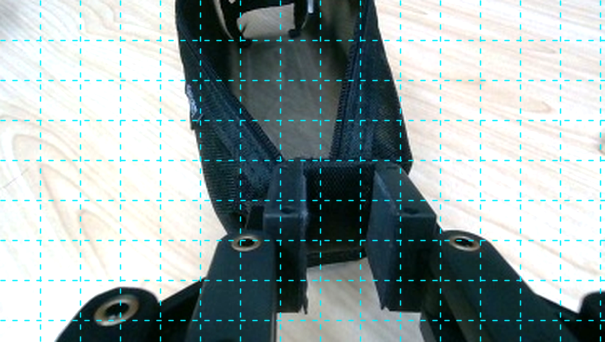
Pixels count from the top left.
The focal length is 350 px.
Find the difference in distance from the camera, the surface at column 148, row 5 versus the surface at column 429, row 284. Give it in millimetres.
250

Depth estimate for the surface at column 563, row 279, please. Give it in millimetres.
147

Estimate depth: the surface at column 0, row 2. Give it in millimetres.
349

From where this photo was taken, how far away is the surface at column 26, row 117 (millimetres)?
233

